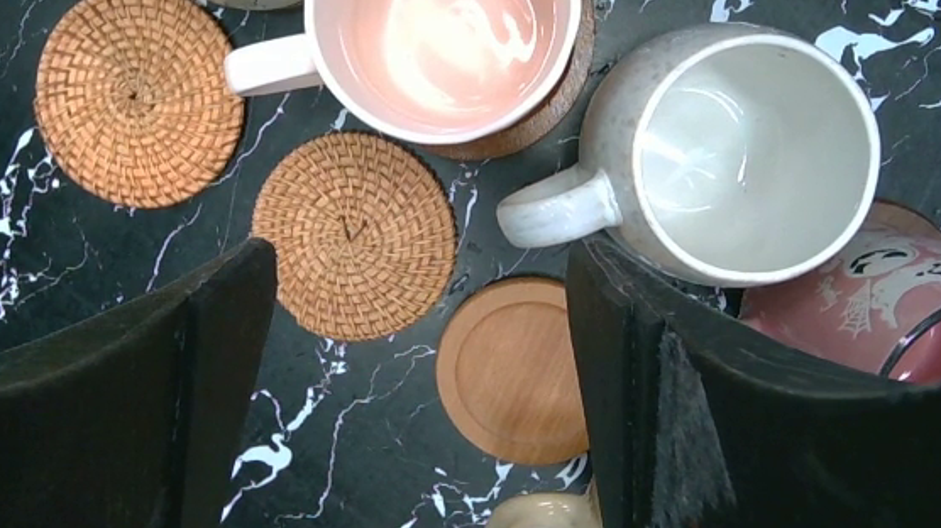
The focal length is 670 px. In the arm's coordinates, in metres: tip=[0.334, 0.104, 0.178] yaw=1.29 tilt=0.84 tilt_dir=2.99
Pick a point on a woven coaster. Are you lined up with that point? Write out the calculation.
Woven coaster: at (137, 114)
Going straight down, the gripper lands at: (477, 194)
Error right in the image ≈ -0.163 m
Error up in the image ≈ 0.037 m
Image right, in the arm's axes = (cos(yaw), sin(yaw)) = (cos(1.29), sin(1.29)) = (0.277, 0.961)
Image up, in the arm's axes = (-sin(yaw), cos(yaw)) = (-0.961, 0.277)
Move = error right × image right + error up × image up = -0.163 × (0.277, 0.961) + 0.037 × (-0.961, 0.277) = (-0.081, -0.146) m
Target = tip + move = (0.334, 0.104) + (-0.081, -0.146) = (0.253, -0.042) m
Length of the move = √((-0.081)² + (-0.146)²) = 0.167 m
Lined up (within 0.02 m)? 0.167 ≥ 0.02, so no
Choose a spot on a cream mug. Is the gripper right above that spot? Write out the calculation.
Cream mug: at (728, 165)
Going straight down, the gripper lands at: (477, 194)
Error right in the image ≈ 0.109 m
Error up in the image ≈ 0.015 m
Image right, in the arm's axes = (cos(yaw), sin(yaw)) = (cos(1.29), sin(1.29)) = (0.277, 0.961)
Image up, in the arm's axes = (-sin(yaw), cos(yaw)) = (-0.961, 0.277)
Move = error right × image right + error up × image up = 0.109 × (0.277, 0.961) + 0.015 × (-0.961, 0.277) = (0.016, 0.109) m
Target = tip + move = (0.334, 0.104) + (0.016, 0.109) = (0.350, 0.213) m
Length of the move = √(0.016² + 0.109²) = 0.110 m
Lined up (within 0.02 m)? 0.110 ≥ 0.02, so no
